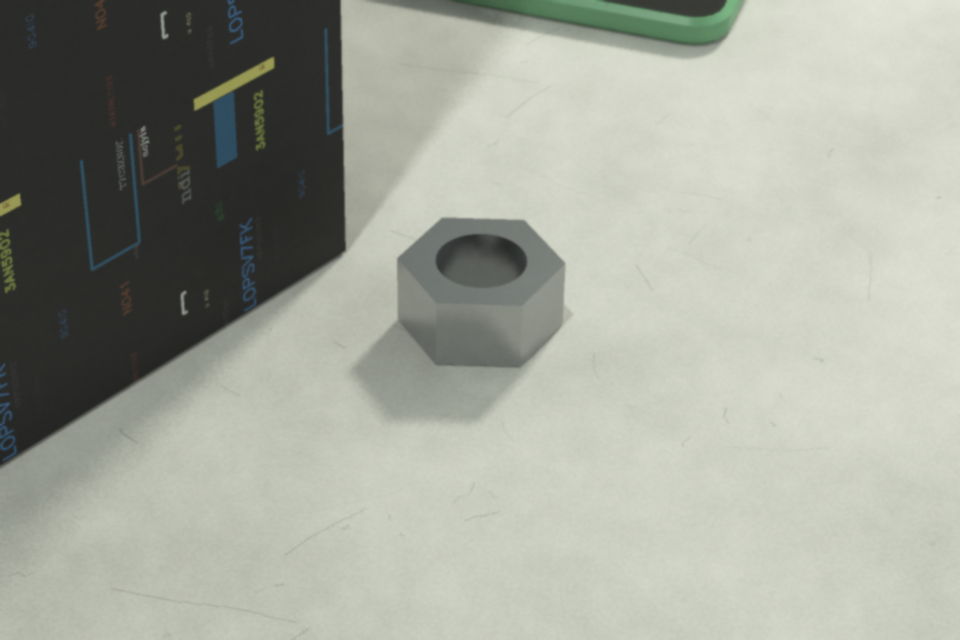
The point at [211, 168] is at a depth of 51.0 centimetres.
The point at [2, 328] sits 48.1 centimetres from the camera.
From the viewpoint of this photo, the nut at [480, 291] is 52.2 centimetres away.
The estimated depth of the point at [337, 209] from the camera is 55.1 centimetres.
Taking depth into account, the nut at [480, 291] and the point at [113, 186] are 8.4 centimetres apart.
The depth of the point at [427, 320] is 52.5 centimetres.
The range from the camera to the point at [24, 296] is 48.2 centimetres.
